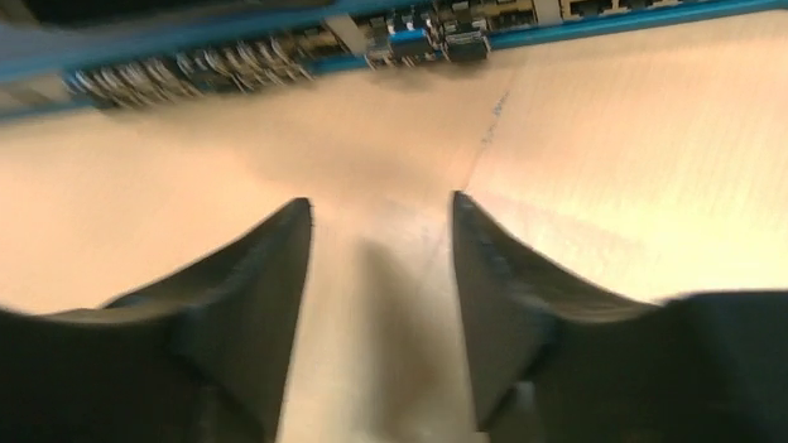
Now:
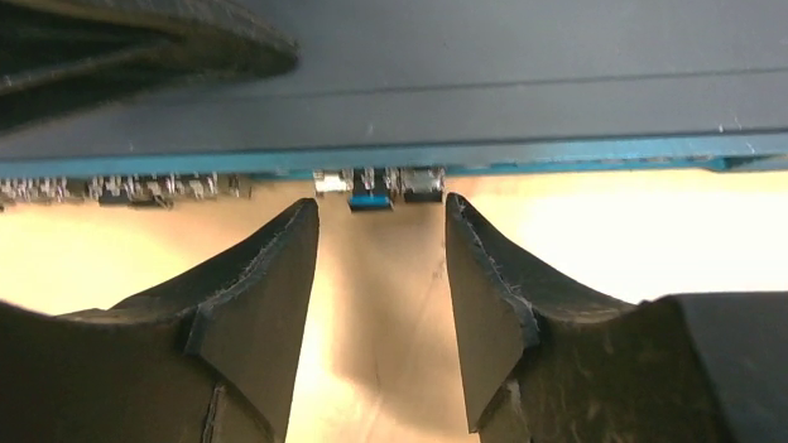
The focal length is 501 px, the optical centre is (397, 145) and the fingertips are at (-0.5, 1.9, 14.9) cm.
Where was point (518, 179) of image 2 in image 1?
[568, 43]
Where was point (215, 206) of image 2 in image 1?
[286, 96]
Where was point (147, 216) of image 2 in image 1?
[230, 112]
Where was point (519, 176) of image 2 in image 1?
[569, 39]
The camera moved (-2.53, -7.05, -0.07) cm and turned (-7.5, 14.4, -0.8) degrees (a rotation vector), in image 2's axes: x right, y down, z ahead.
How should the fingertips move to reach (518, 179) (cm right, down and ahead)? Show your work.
In image 1: (568, 43)
Lens distortion: small
Without the rotation = (568, 43) rotated by (7.5, -14.4, 0.8) degrees = (441, -19)
Shift in y = -19 - 179 = -198 px
Pixels from centre = -19 - 145 = -164 px
Depth = (focal length * move down - pixels from centre * move ahead) / shift = (501 * (-7.05) - (-164) * (-0.07)) / (-198) = (-3532.05 - 11.48) / (-198) = -3543.53 / (-198) = 17.9 cm
Right of the camera = (x - centre x) * depth / focal length = (518 - 397) * 17.9 / 501 = 4.3 cm
Down from the camera = (y - centre y) * depth / focal length = (179 - 145) * 17.9 / 501 = 1.2 cm
From the fingertips = (right, down, depth) - fingertips = (4.3, 1.2, 17.9) - (-0.5, 1.9, 14.9) = (4.8, -0.7, 3.0) cm
Is that point where the fingertips would close? no
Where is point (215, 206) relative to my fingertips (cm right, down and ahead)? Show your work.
In image 1: (286, 96)
Lens distortion: small
Without the rotation = (286, 96) rotated by (7.5, -14.4, 0.8) degrees = (140, 17)
Shift in y = 17 - 206 = -189 px
Pixels from centre = 17 - 145 = -128 px
Depth = (focal length * move down - pixels from centre * move ahead) / shift = (501 * (-7.05) - (-128) * (-0.07)) / (-189) = (-3532.05 - 8.96) / (-189) = -3541.01 / (-189) = 18.7 cm
Right of the camera = (x - centre x) * depth / focal length = (215 - 397) * 18.7 / 501 = -6.8 cm
Down from the camera = (y - centre y) * depth / focal length = (206 - 145) * 18.7 / 501 = 2.3 cm
From the fingertips = (right, down, depth) - fingertips = (-6.8, 2.3, 18.7) - (-0.5, 1.9, 14.9) = (-6.3, 0.4, 3.8) cm
Is that point where the fingertips would close? no
